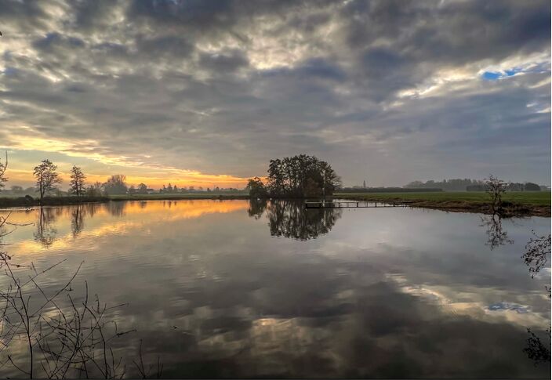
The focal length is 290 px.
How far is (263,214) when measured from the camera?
67438mm

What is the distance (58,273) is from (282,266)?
14.6 meters

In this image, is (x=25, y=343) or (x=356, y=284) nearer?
(x=25, y=343)

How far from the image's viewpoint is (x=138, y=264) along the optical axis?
836 inches

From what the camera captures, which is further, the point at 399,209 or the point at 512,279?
the point at 399,209

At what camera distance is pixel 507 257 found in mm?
22781

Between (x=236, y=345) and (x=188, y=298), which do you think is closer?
(x=236, y=345)

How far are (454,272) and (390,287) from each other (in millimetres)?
5950

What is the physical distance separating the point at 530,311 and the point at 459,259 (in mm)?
10071

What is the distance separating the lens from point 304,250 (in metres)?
26.0

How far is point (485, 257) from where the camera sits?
22750mm

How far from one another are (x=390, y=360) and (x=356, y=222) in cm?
3934

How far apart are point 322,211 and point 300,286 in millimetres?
55941

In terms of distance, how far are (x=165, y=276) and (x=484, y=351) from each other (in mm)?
16128

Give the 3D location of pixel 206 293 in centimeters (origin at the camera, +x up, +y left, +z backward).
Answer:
(-528, 354, -1502)

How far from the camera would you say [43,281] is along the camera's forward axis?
17.3m

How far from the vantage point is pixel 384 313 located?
481 inches

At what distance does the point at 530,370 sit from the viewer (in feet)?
26.6

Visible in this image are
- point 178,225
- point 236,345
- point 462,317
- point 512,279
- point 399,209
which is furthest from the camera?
point 399,209

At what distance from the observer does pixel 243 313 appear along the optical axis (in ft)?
40.5

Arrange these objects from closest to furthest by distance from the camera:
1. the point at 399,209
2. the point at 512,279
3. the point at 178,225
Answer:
1. the point at 512,279
2. the point at 178,225
3. the point at 399,209

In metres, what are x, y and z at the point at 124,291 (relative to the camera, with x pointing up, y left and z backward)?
(-5.29, 7.94, -15.41)

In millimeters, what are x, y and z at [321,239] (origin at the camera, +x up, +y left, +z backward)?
(-5298, -4835, -31562)
